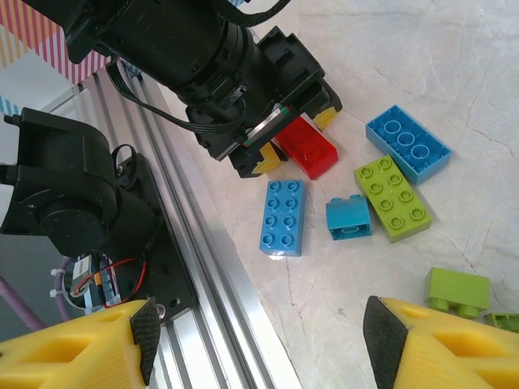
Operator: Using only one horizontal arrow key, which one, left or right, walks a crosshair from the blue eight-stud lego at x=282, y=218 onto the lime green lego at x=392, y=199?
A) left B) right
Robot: B
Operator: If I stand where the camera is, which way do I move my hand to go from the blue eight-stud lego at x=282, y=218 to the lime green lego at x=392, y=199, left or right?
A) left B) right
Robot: B
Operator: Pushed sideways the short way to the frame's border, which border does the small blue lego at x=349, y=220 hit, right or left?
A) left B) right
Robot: B
